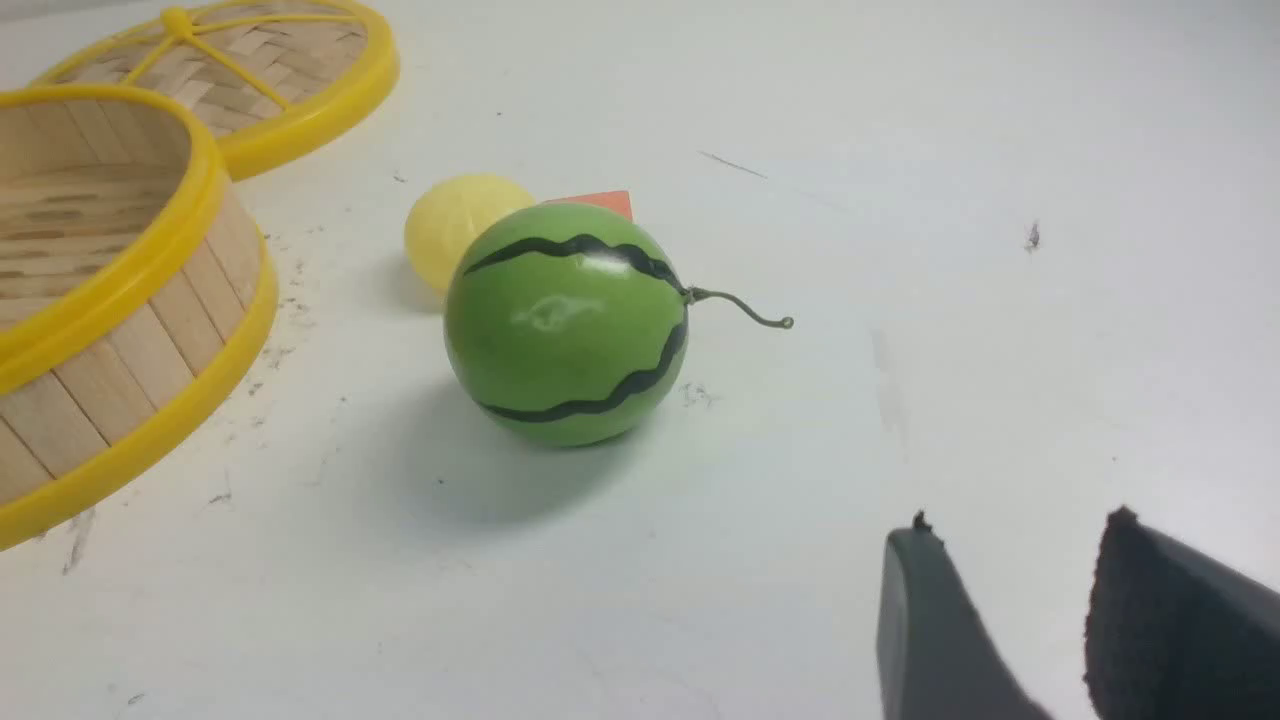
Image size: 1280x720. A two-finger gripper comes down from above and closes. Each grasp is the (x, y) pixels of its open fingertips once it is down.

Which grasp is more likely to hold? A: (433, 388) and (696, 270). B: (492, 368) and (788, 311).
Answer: A

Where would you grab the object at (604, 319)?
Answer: [[423, 341], [711, 302]]

